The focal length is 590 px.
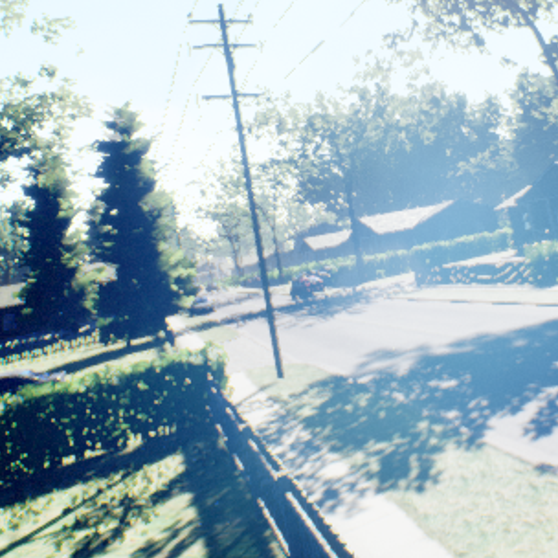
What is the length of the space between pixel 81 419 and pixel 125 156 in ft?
95.9

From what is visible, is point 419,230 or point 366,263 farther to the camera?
point 419,230

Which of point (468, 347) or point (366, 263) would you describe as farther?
point (366, 263)

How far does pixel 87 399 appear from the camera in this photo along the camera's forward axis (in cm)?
1505

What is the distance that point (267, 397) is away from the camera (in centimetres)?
1680

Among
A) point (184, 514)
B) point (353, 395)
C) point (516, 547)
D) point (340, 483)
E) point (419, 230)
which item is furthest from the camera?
point (419, 230)

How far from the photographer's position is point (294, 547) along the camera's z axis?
696 cm

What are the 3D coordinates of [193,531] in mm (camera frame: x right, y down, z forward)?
(-1057, 3458, 9703)

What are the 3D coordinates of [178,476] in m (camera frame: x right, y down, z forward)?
(-1.66, 3.48, 12.44)

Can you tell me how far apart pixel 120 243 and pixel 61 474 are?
1112 inches

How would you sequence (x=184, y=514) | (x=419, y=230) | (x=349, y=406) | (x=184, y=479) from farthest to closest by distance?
(x=419, y=230), (x=349, y=406), (x=184, y=479), (x=184, y=514)

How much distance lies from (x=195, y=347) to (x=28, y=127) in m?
23.0

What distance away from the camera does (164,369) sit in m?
15.4

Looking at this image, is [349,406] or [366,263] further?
[366,263]

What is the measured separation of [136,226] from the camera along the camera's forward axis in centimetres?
4263

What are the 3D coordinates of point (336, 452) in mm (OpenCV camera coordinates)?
(1120, 2906, 10998)

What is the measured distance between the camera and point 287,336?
2905cm

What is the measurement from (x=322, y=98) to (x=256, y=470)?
58.5 m

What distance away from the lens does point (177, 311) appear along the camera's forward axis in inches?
1693

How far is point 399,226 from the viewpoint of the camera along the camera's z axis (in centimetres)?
6534

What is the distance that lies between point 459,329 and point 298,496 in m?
15.1

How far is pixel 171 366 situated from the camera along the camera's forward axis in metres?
15.3

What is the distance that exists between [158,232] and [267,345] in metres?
17.1
